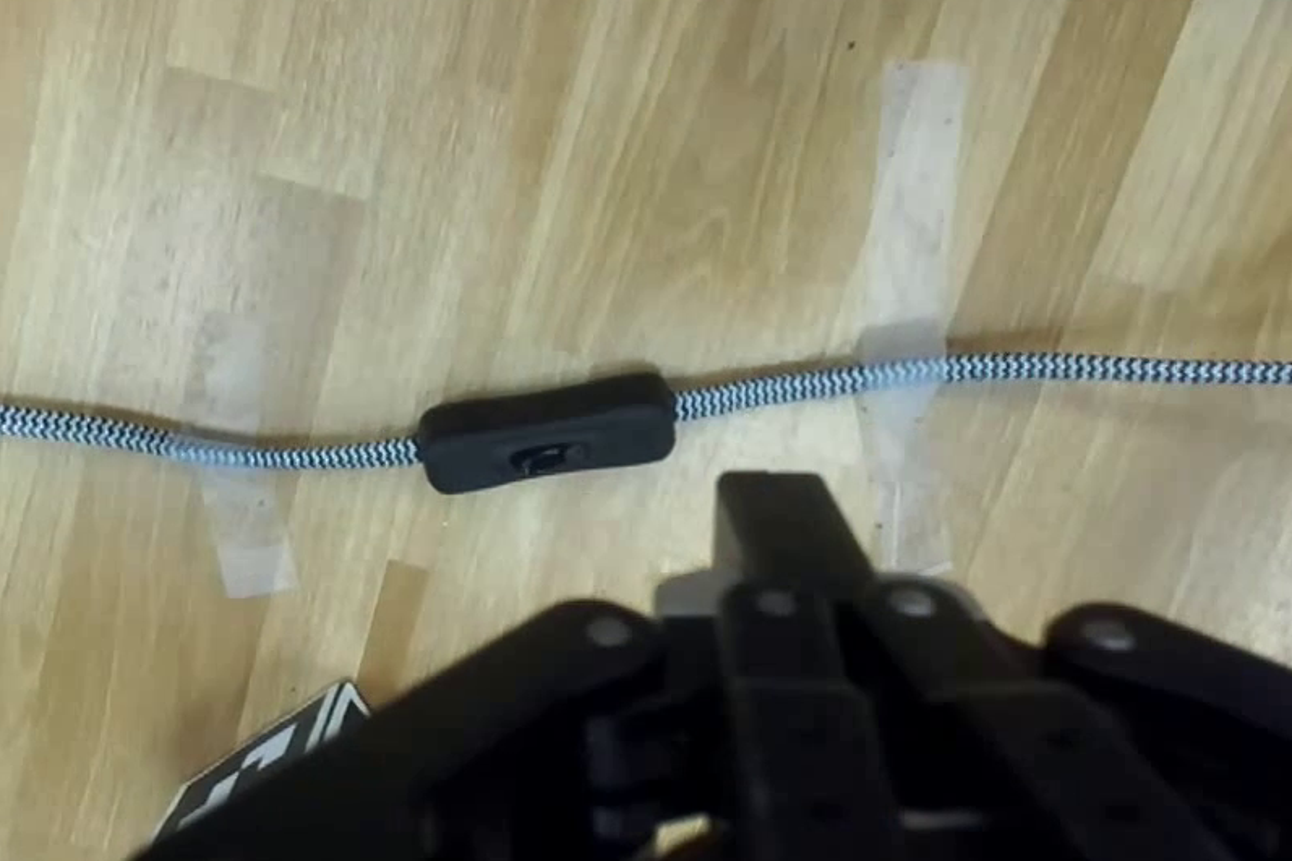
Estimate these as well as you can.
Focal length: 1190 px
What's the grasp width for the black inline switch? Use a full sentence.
The width across the black inline switch works out to 0.019 metres.
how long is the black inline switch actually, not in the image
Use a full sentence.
In the real world, the longest dimension of the black inline switch is about 0.057 metres.
